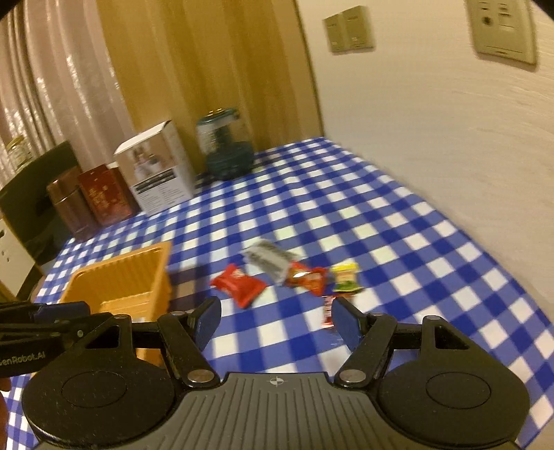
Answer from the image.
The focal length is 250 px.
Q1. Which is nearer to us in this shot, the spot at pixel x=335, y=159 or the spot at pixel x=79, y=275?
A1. the spot at pixel x=79, y=275

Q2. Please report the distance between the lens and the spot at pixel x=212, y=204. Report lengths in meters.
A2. 0.516 meters

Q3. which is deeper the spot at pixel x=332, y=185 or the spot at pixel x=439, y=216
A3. the spot at pixel x=332, y=185

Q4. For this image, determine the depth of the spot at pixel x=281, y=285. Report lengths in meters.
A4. 0.305 meters

